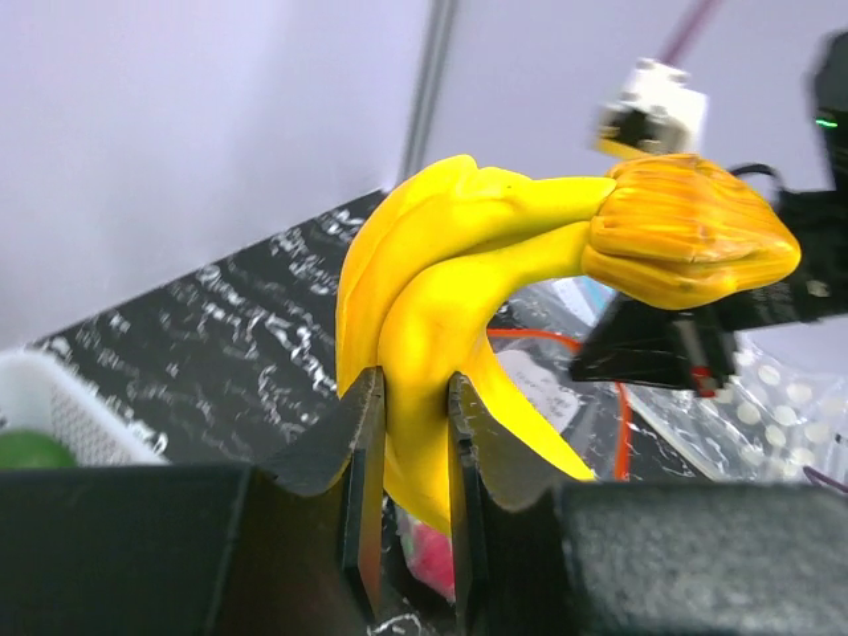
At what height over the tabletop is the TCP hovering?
The drop is 0.382 m.
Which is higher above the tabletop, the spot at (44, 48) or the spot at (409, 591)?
It's the spot at (44, 48).
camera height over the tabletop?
It's 0.498 m up.
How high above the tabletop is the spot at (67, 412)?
Its height is 0.082 m.
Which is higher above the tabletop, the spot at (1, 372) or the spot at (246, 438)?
It's the spot at (1, 372).
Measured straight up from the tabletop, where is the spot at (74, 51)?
It's 0.294 m up.
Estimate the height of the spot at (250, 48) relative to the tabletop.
It's 0.277 m up.
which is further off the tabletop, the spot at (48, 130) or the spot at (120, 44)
It's the spot at (120, 44).
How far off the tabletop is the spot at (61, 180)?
It's 0.177 m up.
